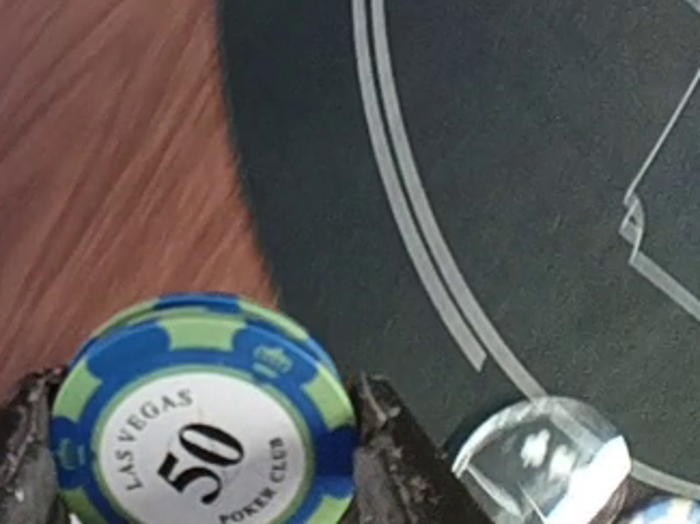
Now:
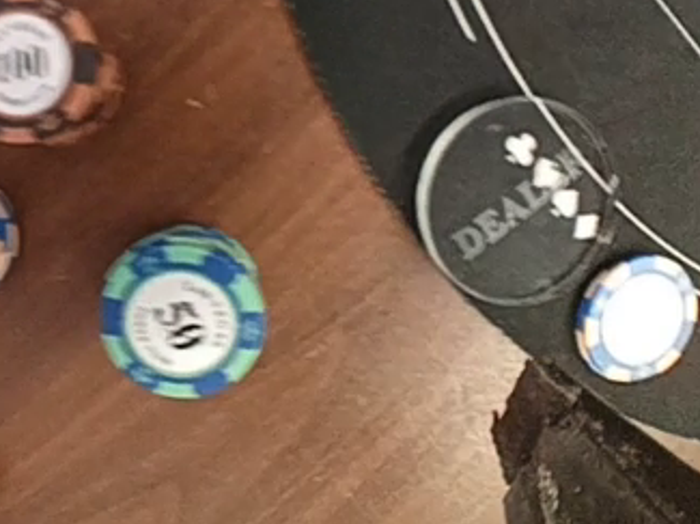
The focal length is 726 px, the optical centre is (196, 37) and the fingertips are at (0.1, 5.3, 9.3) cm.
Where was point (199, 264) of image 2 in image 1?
out of view
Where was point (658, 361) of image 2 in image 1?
out of view
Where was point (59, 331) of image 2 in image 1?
out of view
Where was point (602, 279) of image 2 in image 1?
out of view
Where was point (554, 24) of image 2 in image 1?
[561, 330]
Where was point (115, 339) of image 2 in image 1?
out of view
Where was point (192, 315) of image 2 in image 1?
out of view
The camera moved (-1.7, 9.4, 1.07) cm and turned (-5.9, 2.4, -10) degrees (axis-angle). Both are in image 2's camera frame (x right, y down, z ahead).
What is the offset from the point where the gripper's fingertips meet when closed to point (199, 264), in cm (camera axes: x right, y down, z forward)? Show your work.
In image 1: out of view, so can't triangulate
Depth ≈ 17.1 cm
Right of the camera ≈ 0.1 cm
Down from the camera ≈ 5.5 cm
From the fingertips = (right, down, depth) - fingertips = (0.1, 5.5, 17.1) - (0.1, 5.3, 9.3) = (0.0, 0.2, 7.8) cm
Is that point where the fingertips would close? no
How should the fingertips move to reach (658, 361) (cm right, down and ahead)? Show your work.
In image 1: out of view, so can't triangulate
Depth ≈ 17.8 cm
Right of the camera ≈ 14.3 cm
Down from the camera ≈ 10.0 cm
From the fingertips = (right, down, depth) - fingertips = (14.3, 10.0, 17.8) - (0.1, 5.3, 9.3) = (14.2, 4.7, 8.5) cm
Is that point where the fingertips would close? no
